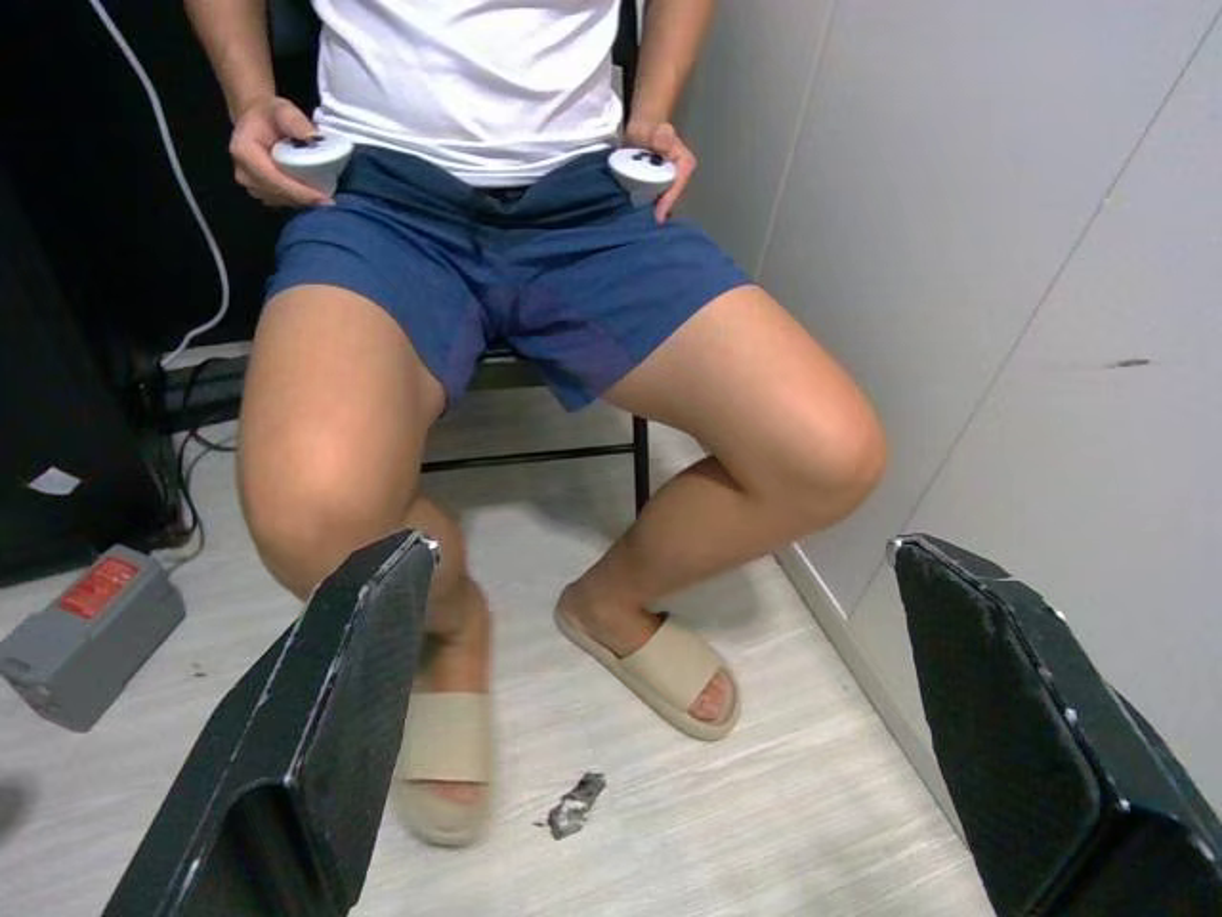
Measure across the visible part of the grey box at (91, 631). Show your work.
Physical size: about 12.0 cm
Edges: (57, 597), (134, 674)
Size in pixels = sqrt((134 - 57)^2 + (674 - 597)^2) = 109 px
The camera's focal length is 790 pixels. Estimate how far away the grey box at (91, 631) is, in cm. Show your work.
Depth = focal length * physical size / size in pixels = 790 * 12.0 / 109 = 87.0 cm
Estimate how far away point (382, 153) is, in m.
0.700
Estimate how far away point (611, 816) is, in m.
0.852
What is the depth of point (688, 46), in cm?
83.5
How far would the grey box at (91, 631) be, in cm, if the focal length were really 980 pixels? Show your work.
Depth = focal length * physical size / size in pixels = 980 * 12.0 / 109 = 107.9 cm
